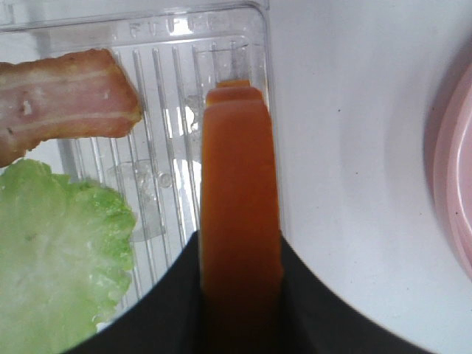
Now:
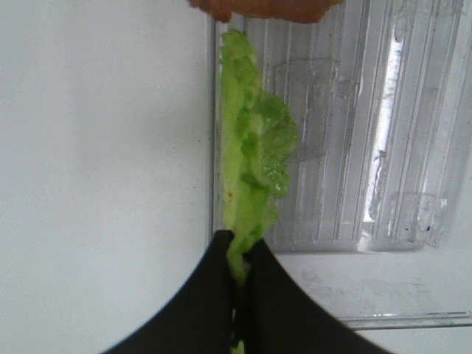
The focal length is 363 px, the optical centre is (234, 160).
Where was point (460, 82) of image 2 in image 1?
hidden
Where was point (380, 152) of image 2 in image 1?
hidden
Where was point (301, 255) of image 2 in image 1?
hidden
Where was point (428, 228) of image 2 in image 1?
hidden
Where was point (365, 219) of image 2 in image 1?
hidden
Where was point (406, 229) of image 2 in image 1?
hidden
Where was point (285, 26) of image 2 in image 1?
[107, 141]
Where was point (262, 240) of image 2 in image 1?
on the gripper
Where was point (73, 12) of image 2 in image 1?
out of view
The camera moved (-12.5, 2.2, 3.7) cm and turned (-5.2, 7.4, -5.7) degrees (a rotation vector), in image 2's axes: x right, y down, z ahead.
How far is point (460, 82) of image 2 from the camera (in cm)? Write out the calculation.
Same point in image 1: hidden, so can't triangulate
Depth by eye ≈ 18.3 cm
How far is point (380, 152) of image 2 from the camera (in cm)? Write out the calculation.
Same point in image 1: hidden, so can't triangulate
Depth by eye ≈ 19.1 cm
